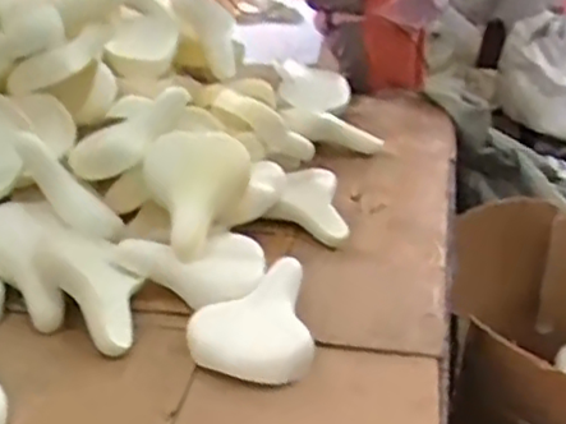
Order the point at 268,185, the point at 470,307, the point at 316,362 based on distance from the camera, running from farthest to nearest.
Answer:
1. the point at 470,307
2. the point at 268,185
3. the point at 316,362

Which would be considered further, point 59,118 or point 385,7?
point 385,7

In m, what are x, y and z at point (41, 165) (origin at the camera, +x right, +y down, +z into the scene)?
(-0.438, -0.085, 1.438)

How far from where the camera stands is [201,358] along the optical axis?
1.29 meters

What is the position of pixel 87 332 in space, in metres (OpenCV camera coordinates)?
(-0.316, 0.195, 1.285)

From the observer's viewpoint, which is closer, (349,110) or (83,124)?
(83,124)

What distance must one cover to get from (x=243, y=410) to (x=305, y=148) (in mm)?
857

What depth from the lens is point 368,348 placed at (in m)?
1.30

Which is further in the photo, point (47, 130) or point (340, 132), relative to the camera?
point (340, 132)

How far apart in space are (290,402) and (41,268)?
0.48m

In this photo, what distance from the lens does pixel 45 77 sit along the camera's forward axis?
159.3 cm

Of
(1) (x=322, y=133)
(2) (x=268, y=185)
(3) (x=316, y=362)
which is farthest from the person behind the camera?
(1) (x=322, y=133)

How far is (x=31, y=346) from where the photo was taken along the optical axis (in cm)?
129.9

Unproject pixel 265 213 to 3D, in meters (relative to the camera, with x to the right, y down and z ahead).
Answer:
(-0.037, 0.004, 1.635)

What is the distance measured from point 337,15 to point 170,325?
1.47m

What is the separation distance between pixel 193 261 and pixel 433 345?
1.405 feet

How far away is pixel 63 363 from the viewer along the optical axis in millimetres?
1251

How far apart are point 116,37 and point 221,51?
27.3 cm

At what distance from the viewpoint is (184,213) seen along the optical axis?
4.713 feet

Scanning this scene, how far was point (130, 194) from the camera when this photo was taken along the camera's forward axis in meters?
1.64

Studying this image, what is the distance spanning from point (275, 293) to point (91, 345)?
0.30 metres

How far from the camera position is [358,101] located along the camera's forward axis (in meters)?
2.35

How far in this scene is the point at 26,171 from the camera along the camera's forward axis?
1.45 m
